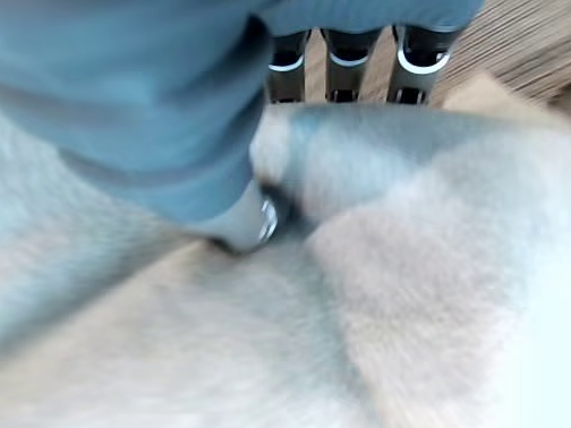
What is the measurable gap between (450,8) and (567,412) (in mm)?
107

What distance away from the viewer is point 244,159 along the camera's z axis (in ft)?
0.253

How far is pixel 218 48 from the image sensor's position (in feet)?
0.182

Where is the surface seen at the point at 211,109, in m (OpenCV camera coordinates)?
(-0.012, -0.018, 0.059)

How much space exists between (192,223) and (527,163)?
3.50 inches

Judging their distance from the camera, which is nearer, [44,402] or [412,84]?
[44,402]

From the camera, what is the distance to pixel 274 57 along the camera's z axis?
0.103 m

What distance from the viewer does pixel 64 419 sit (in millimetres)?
84

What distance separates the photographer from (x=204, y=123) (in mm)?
60

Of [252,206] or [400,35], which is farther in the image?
[400,35]

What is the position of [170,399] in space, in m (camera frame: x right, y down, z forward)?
(-0.027, 0.044, 0.085)

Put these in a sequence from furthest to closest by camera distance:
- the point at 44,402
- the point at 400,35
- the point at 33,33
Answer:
the point at 400,35
the point at 44,402
the point at 33,33

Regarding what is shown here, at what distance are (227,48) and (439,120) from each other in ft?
0.222

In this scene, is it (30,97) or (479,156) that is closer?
(30,97)

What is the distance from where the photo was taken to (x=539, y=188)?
0.100 metres

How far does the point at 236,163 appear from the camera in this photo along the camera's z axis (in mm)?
75

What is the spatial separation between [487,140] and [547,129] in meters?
0.018

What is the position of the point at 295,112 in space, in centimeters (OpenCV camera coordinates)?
(0.3, -3.0, 10.8)

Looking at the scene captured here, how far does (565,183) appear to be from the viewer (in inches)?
3.89

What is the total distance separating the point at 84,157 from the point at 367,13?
6.2cm

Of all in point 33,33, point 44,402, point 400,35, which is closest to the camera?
point 33,33

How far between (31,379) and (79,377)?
0.012 meters

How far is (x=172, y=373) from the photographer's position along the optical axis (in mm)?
85
